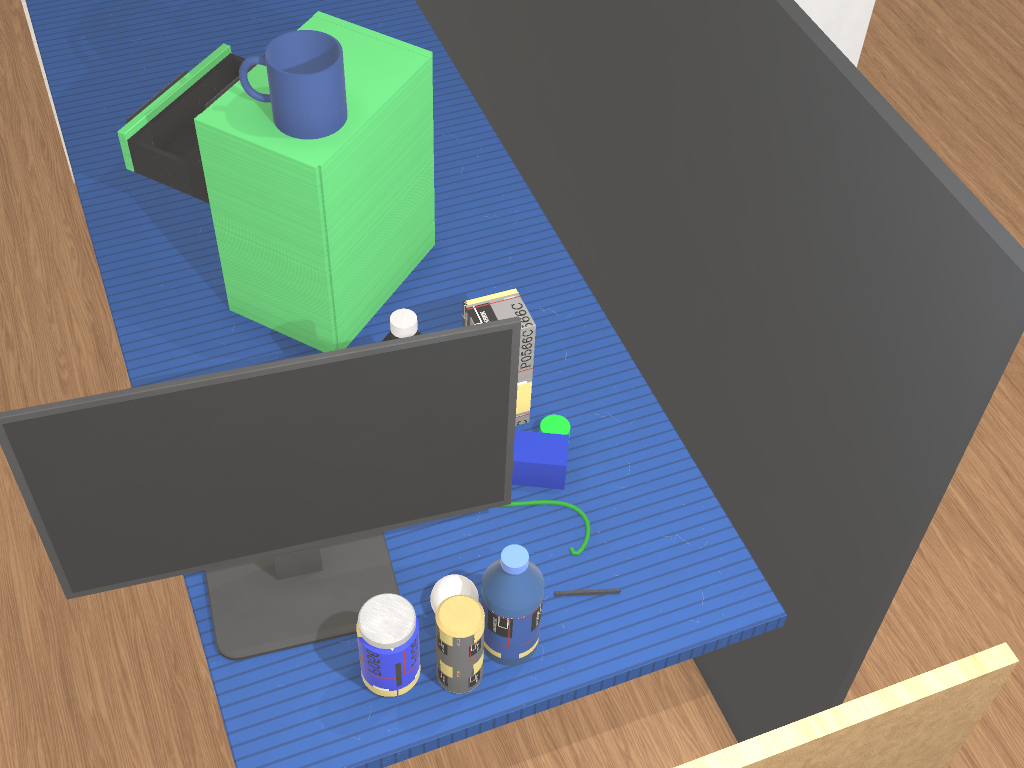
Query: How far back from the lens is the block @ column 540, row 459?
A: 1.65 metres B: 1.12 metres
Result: A: 1.65 metres
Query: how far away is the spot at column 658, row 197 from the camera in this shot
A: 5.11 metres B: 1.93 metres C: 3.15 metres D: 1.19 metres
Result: B: 1.93 metres
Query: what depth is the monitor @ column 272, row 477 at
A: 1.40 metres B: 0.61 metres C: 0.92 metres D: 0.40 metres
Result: A: 1.40 metres
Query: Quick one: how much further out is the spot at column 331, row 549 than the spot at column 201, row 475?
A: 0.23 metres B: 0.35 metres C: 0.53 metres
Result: A: 0.23 metres
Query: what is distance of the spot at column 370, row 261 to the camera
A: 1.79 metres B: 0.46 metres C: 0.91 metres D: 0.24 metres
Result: A: 1.79 metres
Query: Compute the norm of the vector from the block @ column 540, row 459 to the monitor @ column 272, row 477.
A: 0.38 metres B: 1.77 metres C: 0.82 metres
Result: A: 0.38 metres
